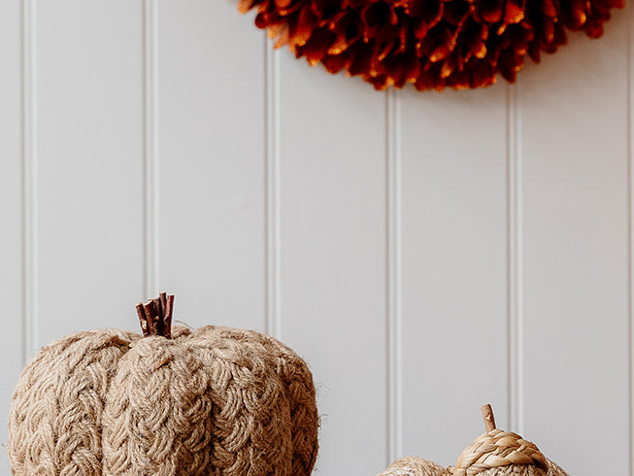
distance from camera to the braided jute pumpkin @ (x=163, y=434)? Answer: Roughly 99.2 centimeters from the viewpoint.
